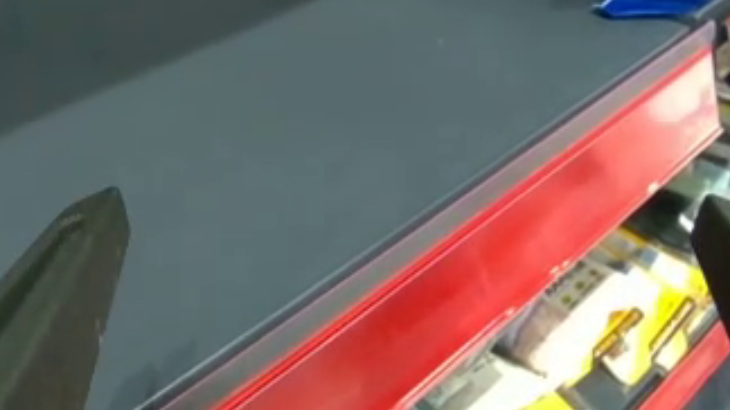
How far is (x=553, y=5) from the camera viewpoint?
1.098ft

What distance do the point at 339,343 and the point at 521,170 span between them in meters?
0.09

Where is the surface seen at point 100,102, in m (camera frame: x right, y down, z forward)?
(-0.102, -0.039, 0.290)

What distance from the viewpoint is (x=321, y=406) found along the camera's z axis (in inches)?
8.09

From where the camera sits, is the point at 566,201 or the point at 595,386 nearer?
the point at 566,201

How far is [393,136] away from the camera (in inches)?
10.42

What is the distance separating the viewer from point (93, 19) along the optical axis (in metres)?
0.34

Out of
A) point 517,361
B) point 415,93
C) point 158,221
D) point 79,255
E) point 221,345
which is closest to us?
point 79,255

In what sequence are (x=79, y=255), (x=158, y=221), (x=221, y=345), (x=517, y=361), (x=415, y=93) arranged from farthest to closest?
(x=517, y=361)
(x=415, y=93)
(x=158, y=221)
(x=221, y=345)
(x=79, y=255)

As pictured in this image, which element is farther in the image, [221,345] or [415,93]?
[415,93]

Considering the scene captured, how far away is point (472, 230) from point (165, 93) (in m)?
0.14

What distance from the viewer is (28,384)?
89 mm

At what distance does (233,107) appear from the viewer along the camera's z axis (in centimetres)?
28.4

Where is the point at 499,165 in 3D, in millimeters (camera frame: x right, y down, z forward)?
(44, -13, 248)

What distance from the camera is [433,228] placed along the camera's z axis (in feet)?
0.75

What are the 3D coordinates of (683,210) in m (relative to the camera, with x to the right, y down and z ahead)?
(0.325, 0.006, 0.763)

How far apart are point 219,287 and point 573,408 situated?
0.52 meters

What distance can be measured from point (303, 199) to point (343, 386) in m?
0.06

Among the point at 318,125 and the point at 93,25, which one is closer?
the point at 318,125

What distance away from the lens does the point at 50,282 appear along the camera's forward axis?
105 millimetres

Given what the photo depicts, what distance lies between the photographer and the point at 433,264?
226 mm

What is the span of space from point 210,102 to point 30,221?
3.20 inches

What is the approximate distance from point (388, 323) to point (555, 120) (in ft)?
0.33
